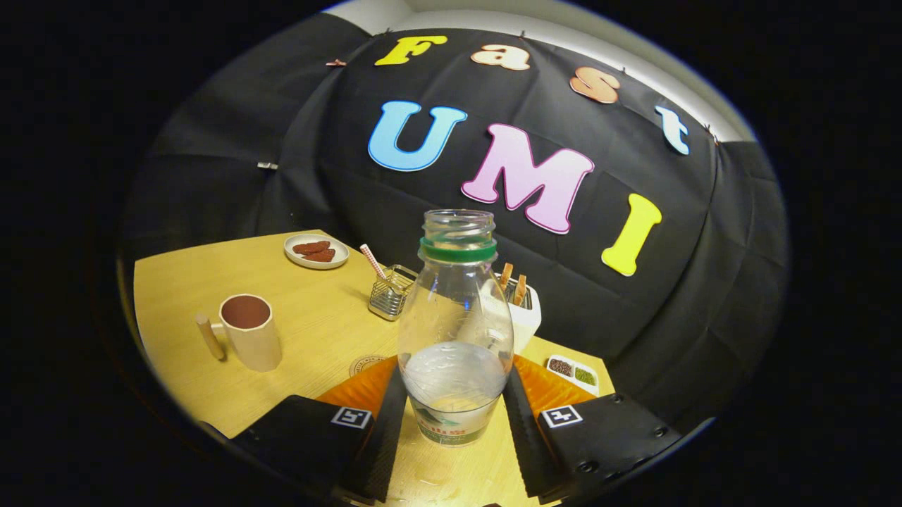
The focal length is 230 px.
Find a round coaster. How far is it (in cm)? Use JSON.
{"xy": [364, 361], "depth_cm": 33.3}
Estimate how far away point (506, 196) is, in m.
0.649
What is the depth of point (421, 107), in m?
0.634
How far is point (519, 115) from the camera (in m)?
0.578
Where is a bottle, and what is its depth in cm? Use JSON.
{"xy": [455, 333], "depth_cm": 9.2}
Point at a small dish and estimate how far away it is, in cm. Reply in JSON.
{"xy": [301, 238], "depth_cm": 66.4}
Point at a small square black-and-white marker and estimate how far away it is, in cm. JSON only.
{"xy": [352, 417], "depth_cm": 6.2}
